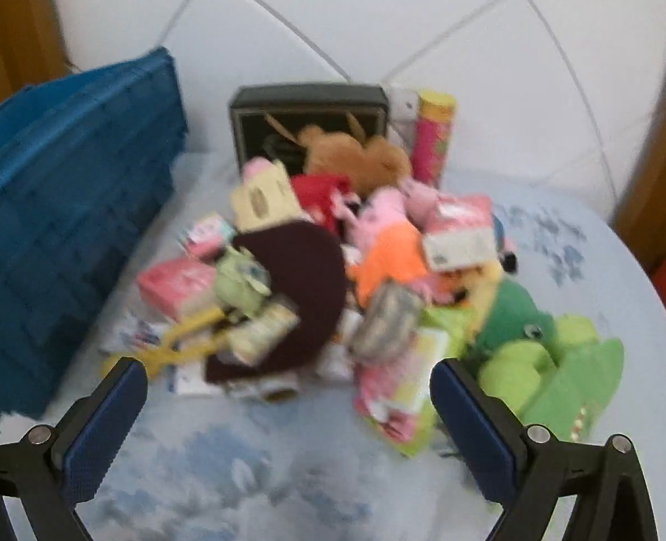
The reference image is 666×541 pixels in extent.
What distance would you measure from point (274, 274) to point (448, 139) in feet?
1.284

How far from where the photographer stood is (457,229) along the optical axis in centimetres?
36.9

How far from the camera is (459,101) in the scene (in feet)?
2.054

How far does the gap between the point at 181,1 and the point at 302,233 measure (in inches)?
22.92

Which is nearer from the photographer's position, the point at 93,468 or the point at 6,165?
the point at 93,468

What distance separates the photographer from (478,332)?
35.7 centimetres

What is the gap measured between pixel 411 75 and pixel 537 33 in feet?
0.984

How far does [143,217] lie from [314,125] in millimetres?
325

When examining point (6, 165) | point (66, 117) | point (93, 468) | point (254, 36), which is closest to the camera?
point (93, 468)

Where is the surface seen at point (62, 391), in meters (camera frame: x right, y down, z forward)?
(-0.373, 0.178, 0.353)

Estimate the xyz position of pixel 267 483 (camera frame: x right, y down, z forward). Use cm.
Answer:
(-6.4, 23.2, 31.7)

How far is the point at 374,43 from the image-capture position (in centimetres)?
56.2

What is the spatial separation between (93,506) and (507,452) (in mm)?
443

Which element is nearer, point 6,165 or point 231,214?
point 6,165

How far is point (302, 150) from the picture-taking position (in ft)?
1.957

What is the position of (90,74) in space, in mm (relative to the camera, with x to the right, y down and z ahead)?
(-450, -377, 455)

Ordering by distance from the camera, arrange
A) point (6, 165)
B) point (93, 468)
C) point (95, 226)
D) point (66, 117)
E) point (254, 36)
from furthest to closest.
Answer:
point (254, 36)
point (95, 226)
point (66, 117)
point (6, 165)
point (93, 468)

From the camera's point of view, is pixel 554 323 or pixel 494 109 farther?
pixel 494 109

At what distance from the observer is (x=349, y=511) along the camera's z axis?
0.300 meters

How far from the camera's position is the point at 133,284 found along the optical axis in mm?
487

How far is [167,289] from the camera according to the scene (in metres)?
0.390

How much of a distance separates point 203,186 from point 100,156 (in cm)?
32.7

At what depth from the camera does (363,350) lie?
0.358 meters
